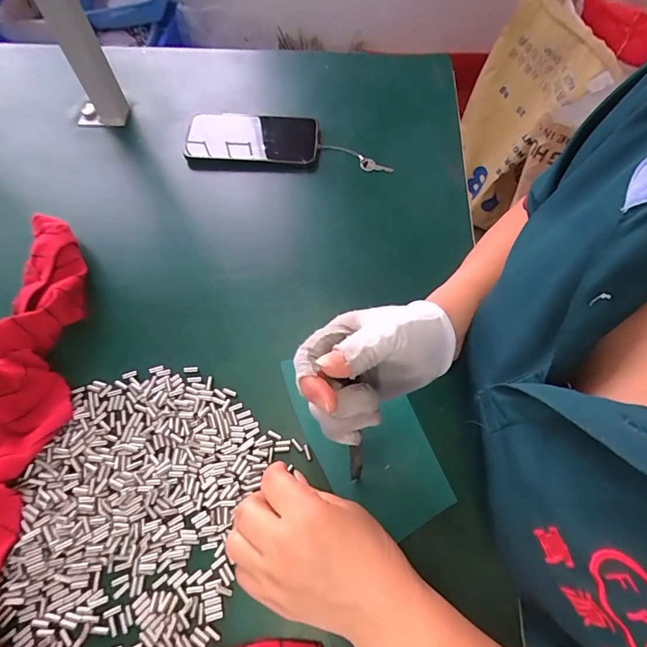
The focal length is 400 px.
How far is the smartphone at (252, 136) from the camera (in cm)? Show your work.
Edge pixels: (187, 134), (318, 142)
True size parallel to the image plane: about 16.2 cm
Size in the image = sqrt((318 - 187)^2 + (142 - 134)^2) = 131 px
Distance from the camera = focal length * true size / size in the image = 400 * 16.2 / 131 = 49.5 cm
